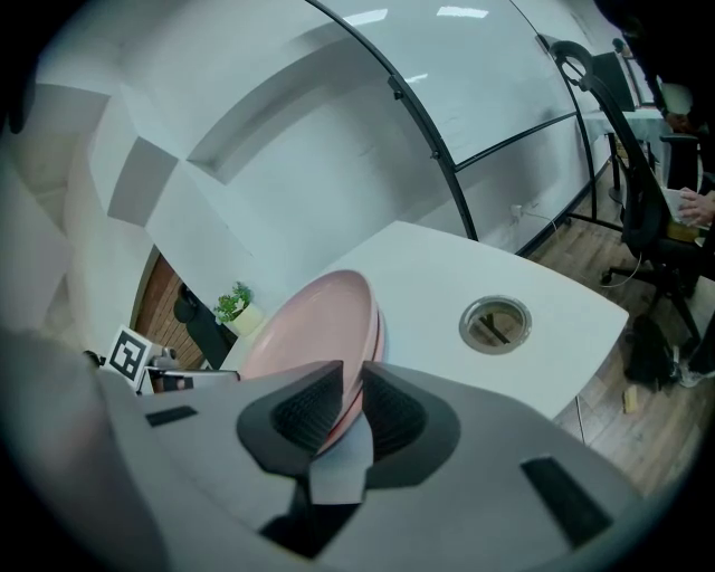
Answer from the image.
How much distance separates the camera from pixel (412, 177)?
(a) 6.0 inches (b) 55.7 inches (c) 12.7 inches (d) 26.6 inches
d
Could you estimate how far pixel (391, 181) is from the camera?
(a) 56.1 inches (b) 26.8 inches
b
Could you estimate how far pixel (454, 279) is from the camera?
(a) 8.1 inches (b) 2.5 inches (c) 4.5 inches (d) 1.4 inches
a
